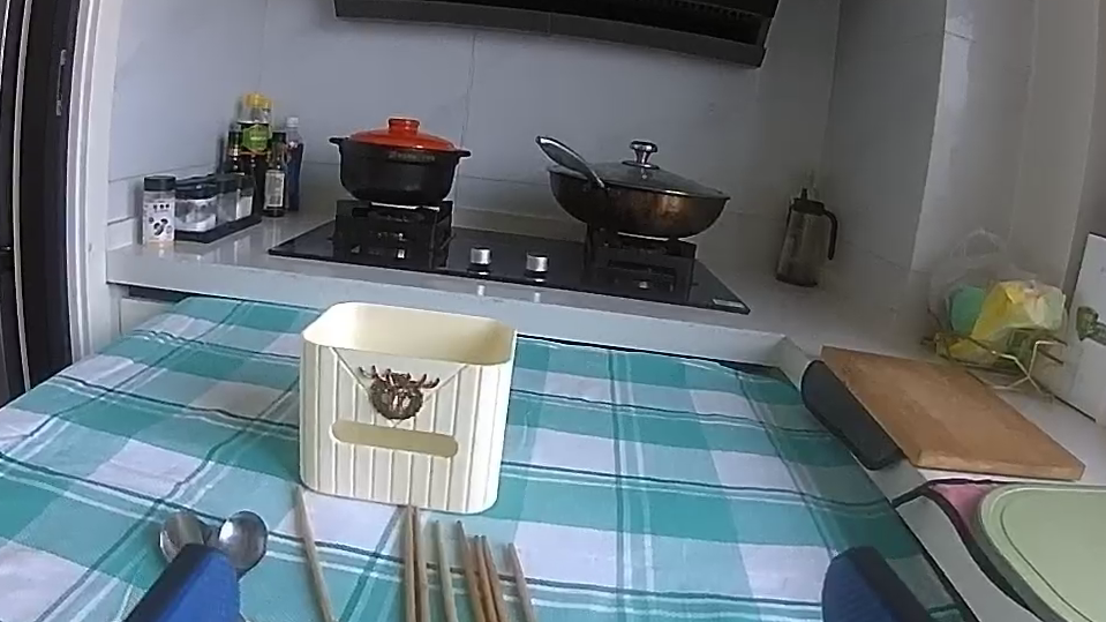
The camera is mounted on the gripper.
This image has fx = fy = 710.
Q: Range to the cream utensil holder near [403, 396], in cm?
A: 50.9 cm
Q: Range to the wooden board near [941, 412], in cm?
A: 65.1 cm
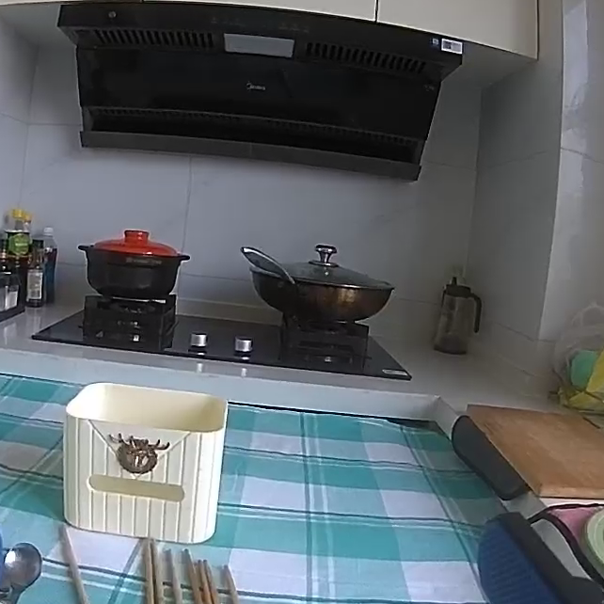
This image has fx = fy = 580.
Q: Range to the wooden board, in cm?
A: 66.8 cm
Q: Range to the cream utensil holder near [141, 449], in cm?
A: 54.3 cm
